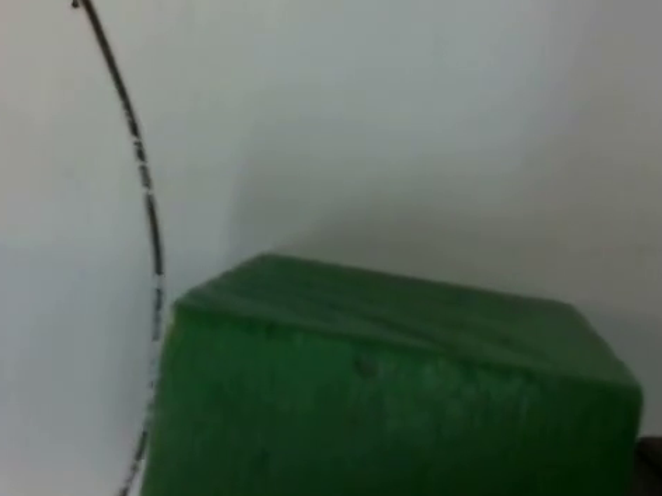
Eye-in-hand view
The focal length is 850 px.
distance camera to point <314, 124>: 0.139 meters.
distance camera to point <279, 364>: 0.101 meters.
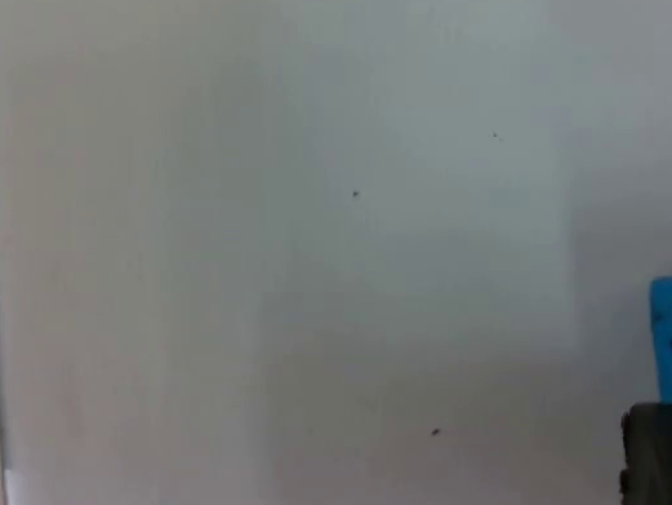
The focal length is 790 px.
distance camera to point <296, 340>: 0.141 meters.
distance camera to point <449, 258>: 0.145 meters.
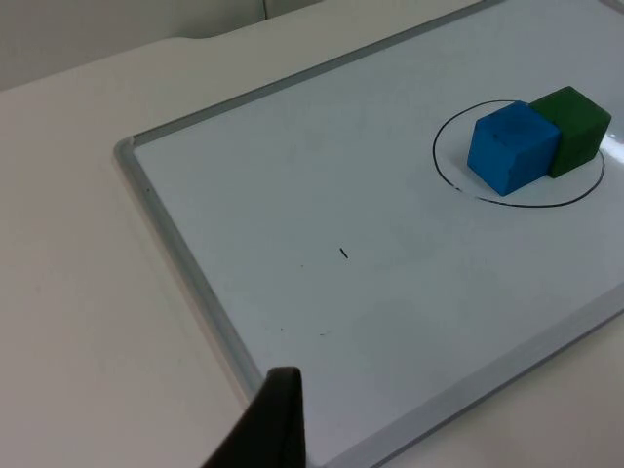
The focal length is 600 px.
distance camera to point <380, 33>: 0.701 meters.
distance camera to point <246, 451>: 0.086 meters.
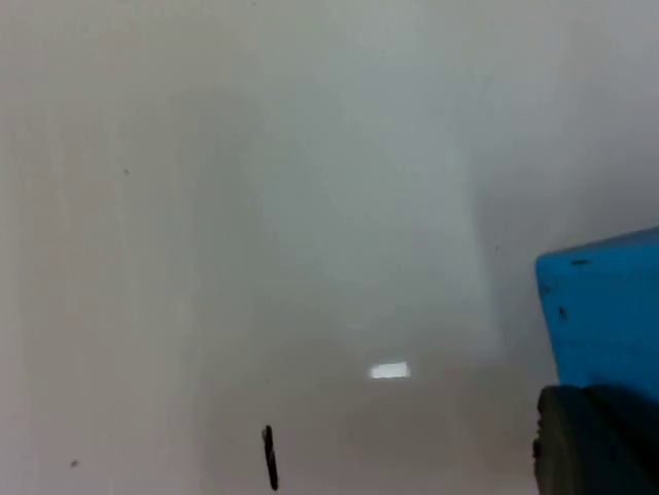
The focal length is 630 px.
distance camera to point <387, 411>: 0.132 meters.
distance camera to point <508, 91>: 0.145 meters.
